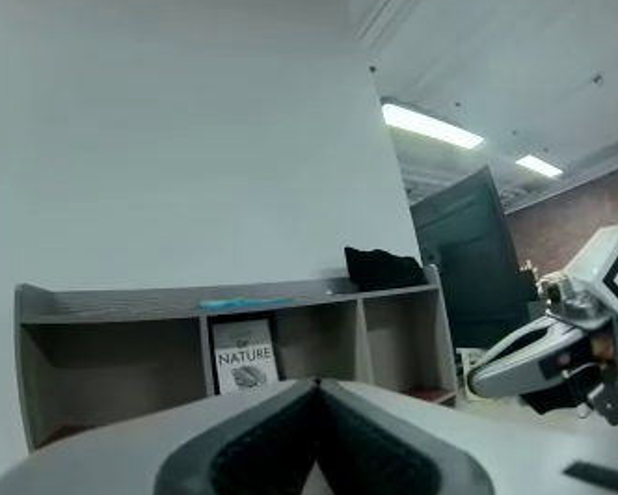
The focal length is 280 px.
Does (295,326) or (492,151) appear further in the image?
(492,151)

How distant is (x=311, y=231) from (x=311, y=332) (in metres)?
0.252

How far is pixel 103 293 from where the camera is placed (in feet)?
1.585

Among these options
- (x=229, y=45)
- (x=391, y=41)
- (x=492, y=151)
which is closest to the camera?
(x=229, y=45)

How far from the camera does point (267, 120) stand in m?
0.755

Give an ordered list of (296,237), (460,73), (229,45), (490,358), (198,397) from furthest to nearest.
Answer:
(460,73), (229,45), (296,237), (198,397), (490,358)

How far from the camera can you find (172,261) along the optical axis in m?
0.563

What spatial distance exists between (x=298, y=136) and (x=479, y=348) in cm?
105.6

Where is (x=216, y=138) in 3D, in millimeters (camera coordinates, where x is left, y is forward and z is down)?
(239, 679, -282)

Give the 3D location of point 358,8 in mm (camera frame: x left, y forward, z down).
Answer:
(-293, 1359, -1434)

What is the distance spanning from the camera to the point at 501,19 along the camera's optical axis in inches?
53.01

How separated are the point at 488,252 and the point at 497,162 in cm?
318.7

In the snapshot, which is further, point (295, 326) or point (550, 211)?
point (550, 211)

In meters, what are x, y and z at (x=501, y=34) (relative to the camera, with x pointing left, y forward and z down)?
(-1.370, 1.463, -1.521)

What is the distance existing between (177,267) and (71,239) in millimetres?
239

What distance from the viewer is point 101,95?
22.73 inches

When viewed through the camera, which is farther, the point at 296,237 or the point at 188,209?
the point at 296,237

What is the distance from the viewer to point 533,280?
2.023m

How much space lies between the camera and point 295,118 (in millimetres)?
799

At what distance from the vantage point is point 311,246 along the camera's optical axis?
2.321 feet

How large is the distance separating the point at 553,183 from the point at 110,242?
5522 mm

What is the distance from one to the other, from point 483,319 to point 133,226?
1.212m

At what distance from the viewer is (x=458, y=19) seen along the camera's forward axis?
1.395m
